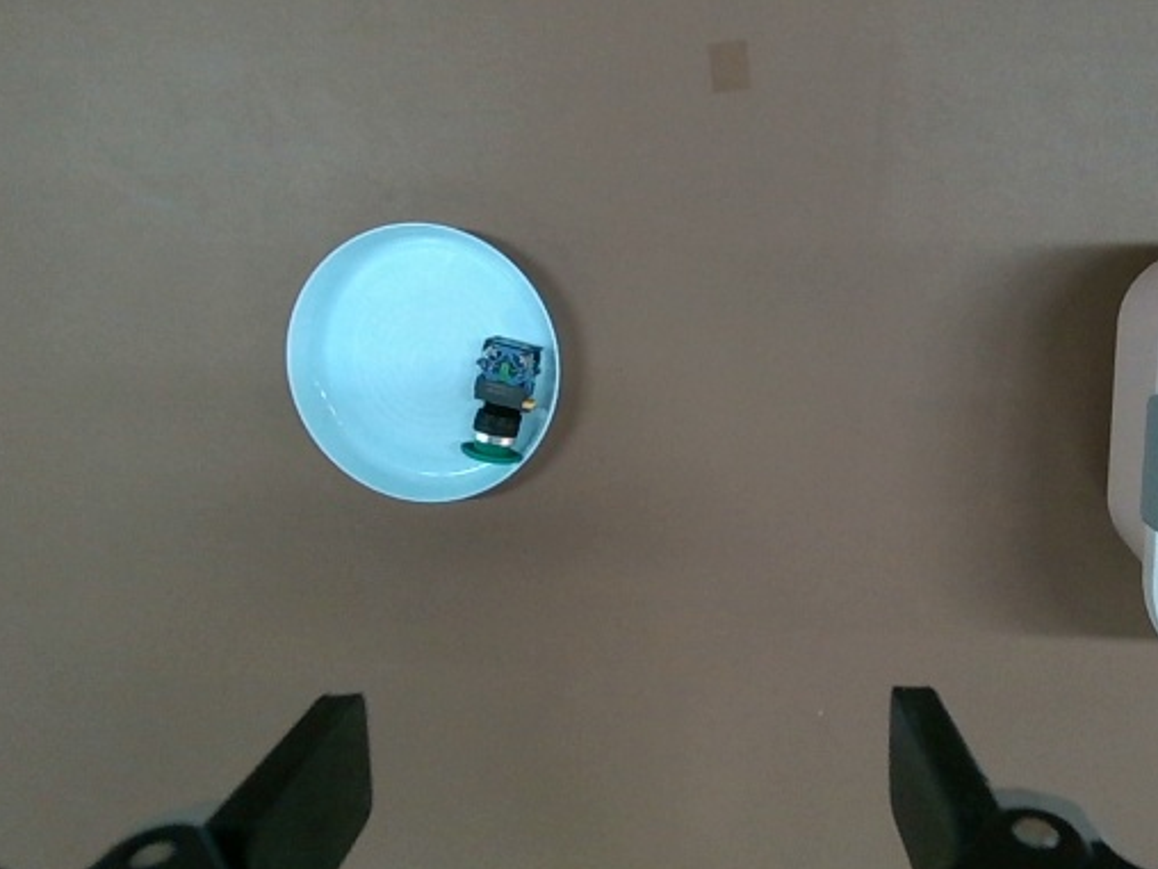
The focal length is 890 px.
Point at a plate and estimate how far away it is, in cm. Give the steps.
Pixel: (397, 311)
Edges: (423, 224), (423, 500)
Size in pixels = 500 - 224 = 276 px
Actual size ≈ 18.4 cm
Depth = focal length × actual size / size in pixels = 890 × 18.4 / 276 = 59.3 cm
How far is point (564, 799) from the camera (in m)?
0.635
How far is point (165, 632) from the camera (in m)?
0.648
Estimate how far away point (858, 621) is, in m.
0.594
